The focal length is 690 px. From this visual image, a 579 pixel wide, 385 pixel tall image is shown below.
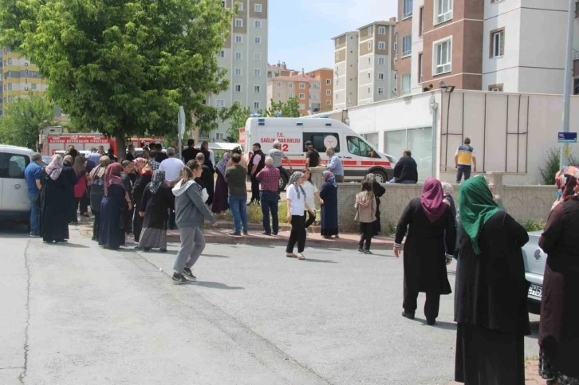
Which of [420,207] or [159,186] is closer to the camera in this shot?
[420,207]

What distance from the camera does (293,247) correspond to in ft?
44.9

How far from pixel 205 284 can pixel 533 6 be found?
29401 mm

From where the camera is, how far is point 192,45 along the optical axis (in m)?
19.7

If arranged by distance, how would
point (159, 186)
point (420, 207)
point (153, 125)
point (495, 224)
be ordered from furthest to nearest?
point (153, 125) → point (159, 186) → point (420, 207) → point (495, 224)

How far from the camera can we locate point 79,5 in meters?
17.4

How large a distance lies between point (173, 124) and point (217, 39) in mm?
2856

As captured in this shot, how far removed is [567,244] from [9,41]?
69.4 feet

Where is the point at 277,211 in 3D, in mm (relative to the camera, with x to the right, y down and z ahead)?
(-286, 443, 16094)

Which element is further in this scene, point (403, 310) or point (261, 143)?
point (261, 143)

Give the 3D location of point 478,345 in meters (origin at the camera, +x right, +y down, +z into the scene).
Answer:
(1.48, 1.20, 5.46)

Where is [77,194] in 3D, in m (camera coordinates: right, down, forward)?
(-5.44, 0.04, 17.86)

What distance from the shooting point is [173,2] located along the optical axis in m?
19.7

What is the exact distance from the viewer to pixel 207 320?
811 cm

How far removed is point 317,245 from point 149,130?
20.8ft

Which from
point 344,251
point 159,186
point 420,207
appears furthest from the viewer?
point 344,251

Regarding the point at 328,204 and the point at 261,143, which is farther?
the point at 261,143

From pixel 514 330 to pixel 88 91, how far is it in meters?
14.3

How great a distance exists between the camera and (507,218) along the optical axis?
17.8ft

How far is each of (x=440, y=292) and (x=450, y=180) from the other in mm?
19232

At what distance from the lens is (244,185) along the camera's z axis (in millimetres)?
15367

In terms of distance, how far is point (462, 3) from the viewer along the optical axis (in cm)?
3691

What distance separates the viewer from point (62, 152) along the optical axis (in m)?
35.9
